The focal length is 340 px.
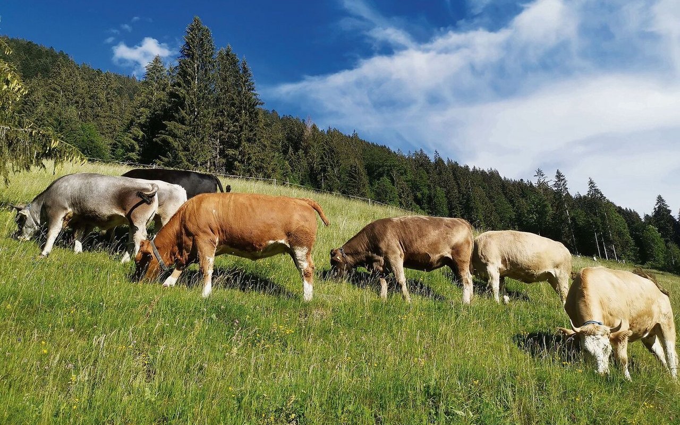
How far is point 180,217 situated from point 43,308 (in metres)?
2.65

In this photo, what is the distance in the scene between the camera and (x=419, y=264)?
8.36 m

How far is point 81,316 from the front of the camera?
13.4ft

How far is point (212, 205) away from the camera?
20.9 ft

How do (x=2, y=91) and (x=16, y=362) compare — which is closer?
(x=16, y=362)

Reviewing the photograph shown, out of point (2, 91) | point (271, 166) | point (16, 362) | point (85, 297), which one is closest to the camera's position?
point (16, 362)

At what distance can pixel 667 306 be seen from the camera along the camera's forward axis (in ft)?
19.6

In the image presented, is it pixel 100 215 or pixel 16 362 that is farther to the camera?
pixel 100 215

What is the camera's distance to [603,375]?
180 inches

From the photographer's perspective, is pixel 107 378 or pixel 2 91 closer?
pixel 107 378

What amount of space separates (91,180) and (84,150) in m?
61.3

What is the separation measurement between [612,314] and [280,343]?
5.24 meters

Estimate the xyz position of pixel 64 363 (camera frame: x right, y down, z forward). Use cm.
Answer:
(-253, 138, 316)

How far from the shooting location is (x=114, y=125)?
7138 cm

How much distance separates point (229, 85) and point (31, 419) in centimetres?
4996

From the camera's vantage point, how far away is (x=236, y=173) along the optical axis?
145ft

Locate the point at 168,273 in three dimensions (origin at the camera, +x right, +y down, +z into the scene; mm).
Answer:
(-3481, 1243, 6957)

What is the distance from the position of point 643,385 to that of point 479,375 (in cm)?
242

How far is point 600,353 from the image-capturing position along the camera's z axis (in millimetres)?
4734

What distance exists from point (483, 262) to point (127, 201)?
899 cm

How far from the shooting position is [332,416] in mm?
3082

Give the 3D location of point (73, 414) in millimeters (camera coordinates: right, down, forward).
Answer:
(-1945, 1469, 2502)

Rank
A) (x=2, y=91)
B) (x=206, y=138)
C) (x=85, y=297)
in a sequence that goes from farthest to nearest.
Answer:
(x=206, y=138)
(x=2, y=91)
(x=85, y=297)
